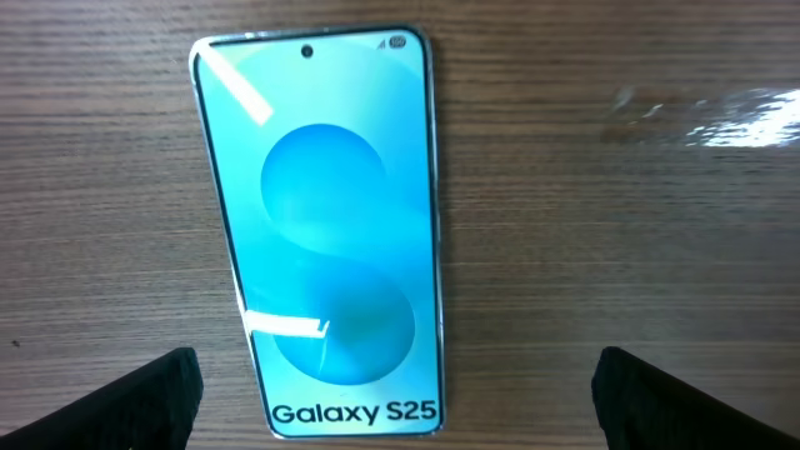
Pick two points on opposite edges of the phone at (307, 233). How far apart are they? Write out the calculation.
Physical size ≈ 7.0 cm
Edge pixels: (228, 237), (437, 228)
Size in the image = √((437 - 228)² + (237 - 228)²) = 209 px
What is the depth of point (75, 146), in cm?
13.4
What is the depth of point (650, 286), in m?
0.149
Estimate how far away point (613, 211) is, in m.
0.140
